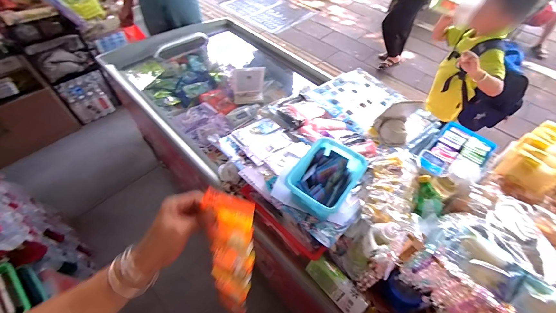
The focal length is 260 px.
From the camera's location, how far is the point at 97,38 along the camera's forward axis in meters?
1.74

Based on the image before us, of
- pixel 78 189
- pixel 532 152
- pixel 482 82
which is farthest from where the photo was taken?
pixel 78 189

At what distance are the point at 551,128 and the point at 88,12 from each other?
2.25 m

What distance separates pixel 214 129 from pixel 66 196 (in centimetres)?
128.2

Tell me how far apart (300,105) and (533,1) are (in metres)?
0.98

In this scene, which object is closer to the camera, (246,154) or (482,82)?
(246,154)

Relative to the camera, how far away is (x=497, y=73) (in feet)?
3.54

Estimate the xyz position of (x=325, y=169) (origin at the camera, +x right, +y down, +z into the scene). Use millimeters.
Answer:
(124, 34, 665)

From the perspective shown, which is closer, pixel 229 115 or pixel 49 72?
pixel 229 115

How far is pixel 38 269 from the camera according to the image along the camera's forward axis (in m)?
1.03

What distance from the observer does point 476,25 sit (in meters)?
1.16

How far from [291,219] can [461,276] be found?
1.262ft

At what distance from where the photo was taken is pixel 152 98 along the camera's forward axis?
1172 mm

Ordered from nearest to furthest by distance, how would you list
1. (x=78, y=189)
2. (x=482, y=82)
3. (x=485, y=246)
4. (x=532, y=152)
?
(x=485, y=246), (x=532, y=152), (x=482, y=82), (x=78, y=189)

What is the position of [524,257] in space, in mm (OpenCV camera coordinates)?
(449, 184, 465)

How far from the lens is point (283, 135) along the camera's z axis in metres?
0.86

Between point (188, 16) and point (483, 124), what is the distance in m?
1.69

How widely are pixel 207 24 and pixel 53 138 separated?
131.7 centimetres

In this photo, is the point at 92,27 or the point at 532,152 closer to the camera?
the point at 532,152

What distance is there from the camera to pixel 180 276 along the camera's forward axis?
4.345ft

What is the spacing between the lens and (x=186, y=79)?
1.30m

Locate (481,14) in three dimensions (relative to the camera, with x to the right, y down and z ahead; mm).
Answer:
(900, -629, 1131)

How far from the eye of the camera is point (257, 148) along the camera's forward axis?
79.9 centimetres
